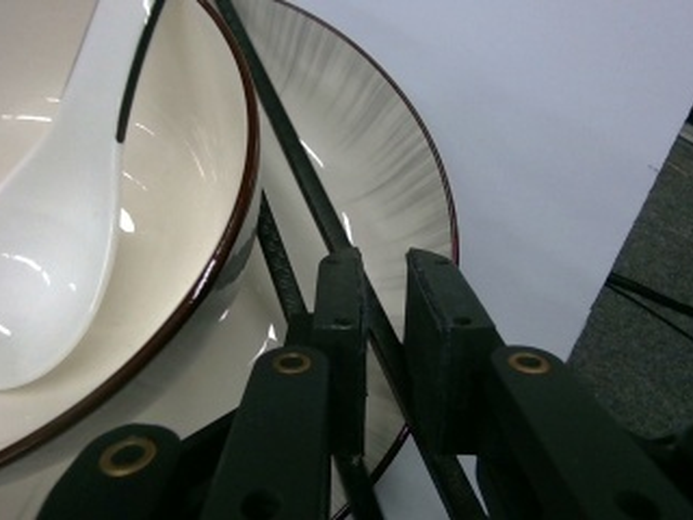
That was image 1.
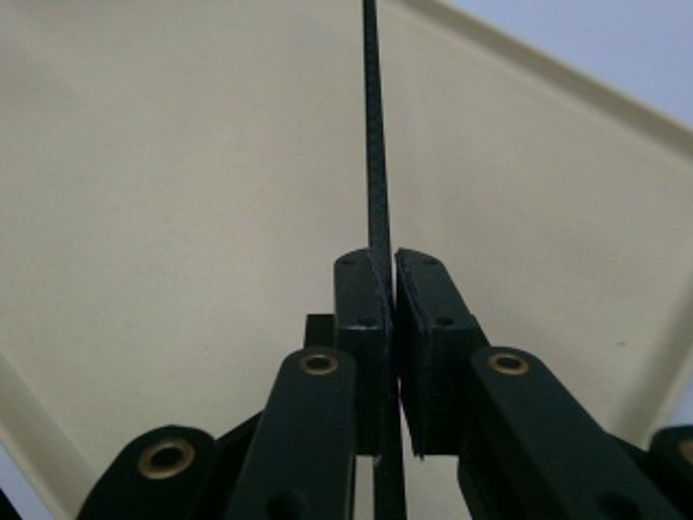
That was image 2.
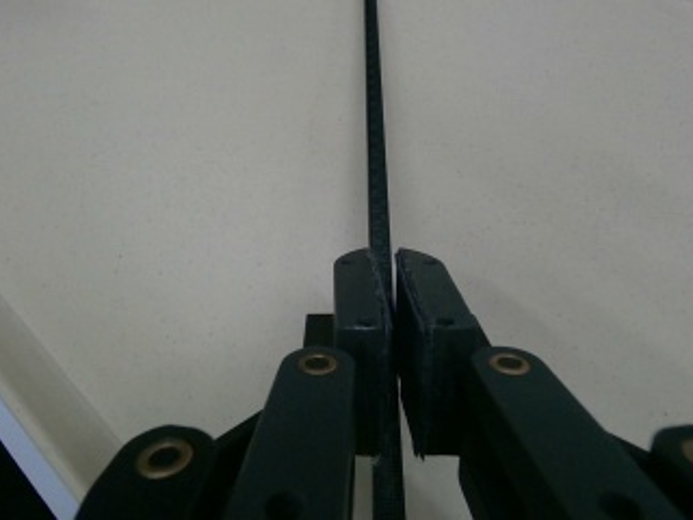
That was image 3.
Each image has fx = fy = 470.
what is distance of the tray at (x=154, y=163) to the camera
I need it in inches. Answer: 6.0
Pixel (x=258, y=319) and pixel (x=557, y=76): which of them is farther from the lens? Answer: pixel (x=557, y=76)
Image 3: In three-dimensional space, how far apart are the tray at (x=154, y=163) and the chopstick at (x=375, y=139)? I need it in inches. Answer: 2.8
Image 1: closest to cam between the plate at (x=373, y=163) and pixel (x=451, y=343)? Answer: pixel (x=451, y=343)
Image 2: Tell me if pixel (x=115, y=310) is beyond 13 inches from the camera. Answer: no
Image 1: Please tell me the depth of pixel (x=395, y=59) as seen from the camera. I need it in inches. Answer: 7.2
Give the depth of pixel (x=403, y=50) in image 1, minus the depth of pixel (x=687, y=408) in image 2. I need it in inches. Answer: 1.2
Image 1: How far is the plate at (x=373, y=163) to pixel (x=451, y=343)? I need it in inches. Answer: 3.3
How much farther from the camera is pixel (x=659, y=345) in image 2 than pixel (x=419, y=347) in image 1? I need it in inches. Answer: 3.0
